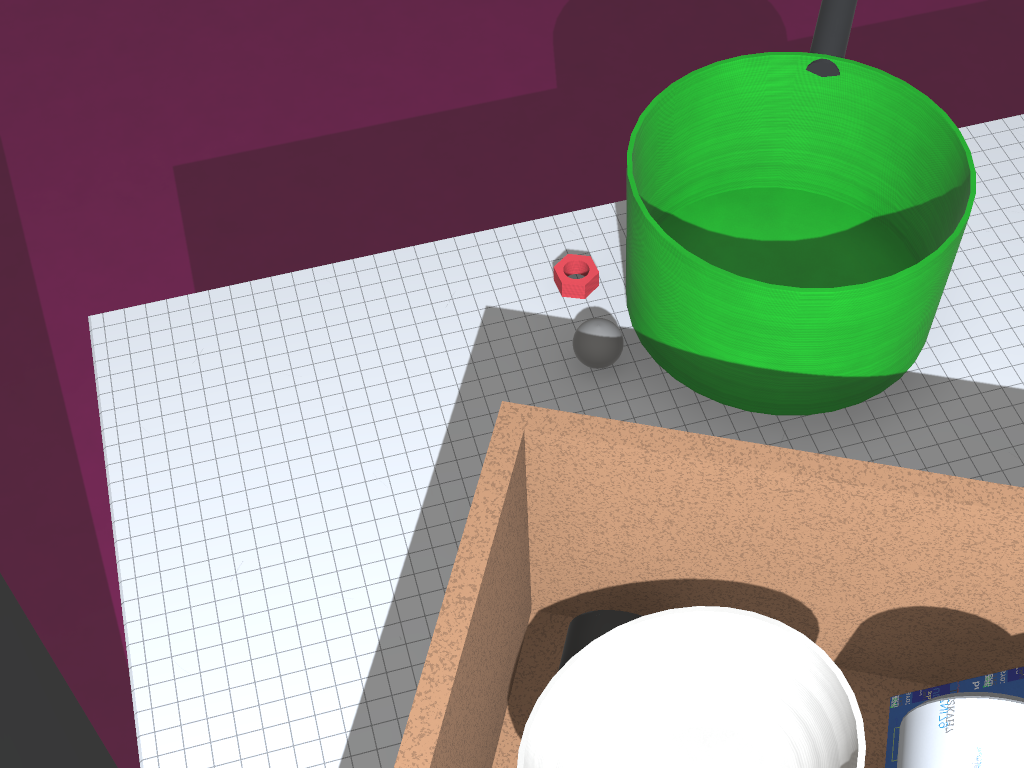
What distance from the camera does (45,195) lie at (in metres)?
2.329

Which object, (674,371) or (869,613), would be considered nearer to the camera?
(869,613)

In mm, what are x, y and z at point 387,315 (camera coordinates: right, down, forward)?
(-80, -44, 930)

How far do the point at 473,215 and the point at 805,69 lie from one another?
1.388 m

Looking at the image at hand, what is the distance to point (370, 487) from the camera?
0.849 m

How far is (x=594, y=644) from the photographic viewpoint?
0.686 m

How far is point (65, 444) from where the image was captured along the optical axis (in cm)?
202.2

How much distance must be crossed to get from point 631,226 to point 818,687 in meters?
0.315

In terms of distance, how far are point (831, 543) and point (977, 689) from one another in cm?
9.6

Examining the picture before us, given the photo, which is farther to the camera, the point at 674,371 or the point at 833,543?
the point at 674,371

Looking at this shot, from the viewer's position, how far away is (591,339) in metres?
0.876

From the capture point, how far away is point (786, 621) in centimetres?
74.1

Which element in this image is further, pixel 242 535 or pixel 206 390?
pixel 206 390

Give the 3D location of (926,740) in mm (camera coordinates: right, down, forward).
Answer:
(167, 144, 585)

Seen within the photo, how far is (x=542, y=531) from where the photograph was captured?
28.60 inches

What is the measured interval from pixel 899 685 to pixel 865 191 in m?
0.347

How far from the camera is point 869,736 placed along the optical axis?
0.741 meters

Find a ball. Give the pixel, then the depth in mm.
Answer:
(598, 343), 875 mm
